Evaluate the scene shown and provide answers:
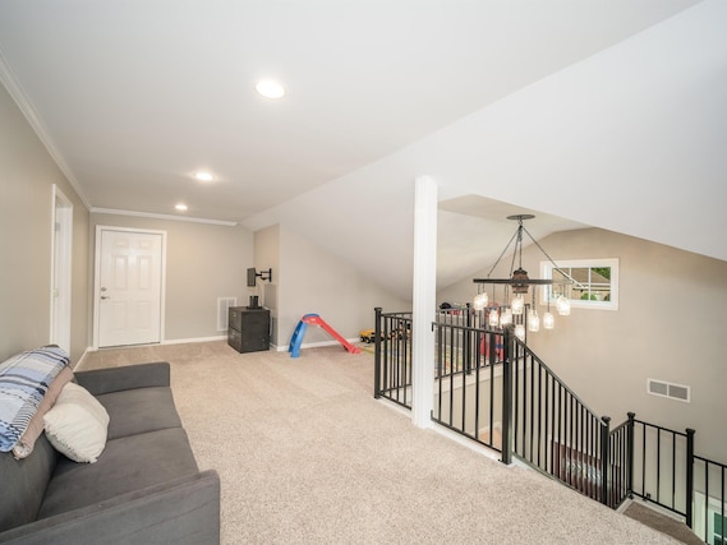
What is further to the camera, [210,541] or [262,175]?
[262,175]

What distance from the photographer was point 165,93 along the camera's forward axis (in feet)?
7.19

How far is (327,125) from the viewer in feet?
8.47

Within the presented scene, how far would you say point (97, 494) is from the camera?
144 cm

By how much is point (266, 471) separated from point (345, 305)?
169 inches

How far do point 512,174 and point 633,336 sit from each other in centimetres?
362

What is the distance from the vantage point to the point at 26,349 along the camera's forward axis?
8.21ft

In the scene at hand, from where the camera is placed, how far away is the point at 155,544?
1.13 metres

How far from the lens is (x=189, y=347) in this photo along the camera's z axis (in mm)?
6010

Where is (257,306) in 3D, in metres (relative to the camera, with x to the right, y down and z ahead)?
(-1.89, 0.62, 6.24)

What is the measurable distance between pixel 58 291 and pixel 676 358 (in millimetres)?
7345

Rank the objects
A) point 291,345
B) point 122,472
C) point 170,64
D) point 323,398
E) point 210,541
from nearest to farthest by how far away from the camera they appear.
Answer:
point 210,541, point 122,472, point 170,64, point 323,398, point 291,345

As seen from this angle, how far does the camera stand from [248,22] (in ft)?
5.11

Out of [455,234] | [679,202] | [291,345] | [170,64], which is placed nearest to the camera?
[170,64]

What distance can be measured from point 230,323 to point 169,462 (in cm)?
487

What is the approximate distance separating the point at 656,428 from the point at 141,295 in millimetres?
7986

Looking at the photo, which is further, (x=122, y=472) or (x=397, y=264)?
(x=397, y=264)

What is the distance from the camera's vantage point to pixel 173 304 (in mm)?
6287

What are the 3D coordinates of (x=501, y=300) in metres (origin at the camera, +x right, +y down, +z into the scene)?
(2.52, 0.52, 6.19)

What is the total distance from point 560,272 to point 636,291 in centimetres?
108

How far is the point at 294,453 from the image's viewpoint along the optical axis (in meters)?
2.52

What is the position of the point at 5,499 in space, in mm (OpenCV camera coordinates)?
(-1162, 740, 1159)

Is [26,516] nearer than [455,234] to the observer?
Yes
